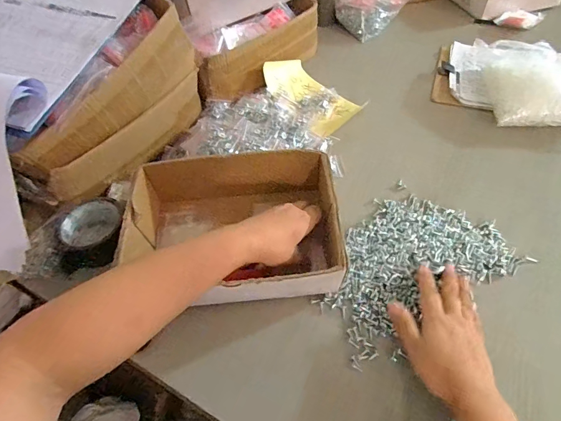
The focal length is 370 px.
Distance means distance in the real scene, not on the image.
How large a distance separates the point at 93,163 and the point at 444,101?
63.3 cm

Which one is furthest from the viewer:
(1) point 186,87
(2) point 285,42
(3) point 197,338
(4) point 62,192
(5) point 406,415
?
(2) point 285,42

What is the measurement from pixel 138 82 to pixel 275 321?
39.4cm

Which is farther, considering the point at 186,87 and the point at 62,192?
the point at 186,87

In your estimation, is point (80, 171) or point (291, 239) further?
point (80, 171)

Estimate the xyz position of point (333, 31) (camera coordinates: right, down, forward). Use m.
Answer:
(0.139, -0.469, 0.926)

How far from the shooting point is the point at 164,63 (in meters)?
0.572

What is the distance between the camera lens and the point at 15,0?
0.564 metres

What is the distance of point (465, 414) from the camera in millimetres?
346

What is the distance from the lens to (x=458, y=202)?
1.910 feet

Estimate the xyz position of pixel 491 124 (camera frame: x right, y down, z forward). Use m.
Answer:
(0.385, -0.157, 0.651)

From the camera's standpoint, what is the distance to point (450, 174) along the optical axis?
1.990 feet

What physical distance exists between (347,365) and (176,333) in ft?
0.681

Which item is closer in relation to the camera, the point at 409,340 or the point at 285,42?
the point at 409,340

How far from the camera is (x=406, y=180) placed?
1.984 ft

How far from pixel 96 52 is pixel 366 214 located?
1.461ft

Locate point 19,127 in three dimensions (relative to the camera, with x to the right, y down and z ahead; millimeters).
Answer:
(-301, -98, 434)

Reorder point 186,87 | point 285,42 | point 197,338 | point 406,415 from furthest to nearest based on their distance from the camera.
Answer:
point 285,42 > point 186,87 > point 197,338 > point 406,415

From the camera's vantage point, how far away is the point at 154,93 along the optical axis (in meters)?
0.584

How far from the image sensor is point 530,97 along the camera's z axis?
0.612 meters

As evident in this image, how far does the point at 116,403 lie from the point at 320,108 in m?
0.684

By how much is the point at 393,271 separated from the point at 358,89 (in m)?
0.445

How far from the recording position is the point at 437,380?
1.209ft
